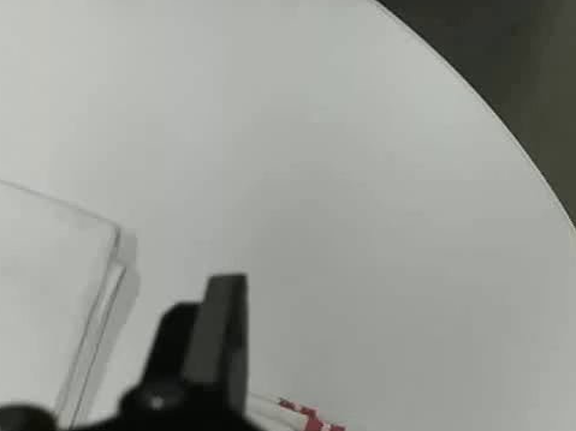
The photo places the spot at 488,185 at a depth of 51.2 cm.
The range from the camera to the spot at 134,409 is 11.6 cm.
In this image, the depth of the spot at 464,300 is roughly 52.4 cm.
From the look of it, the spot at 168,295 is 53.4 cm from the camera.
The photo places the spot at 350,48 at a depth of 50.4 cm.
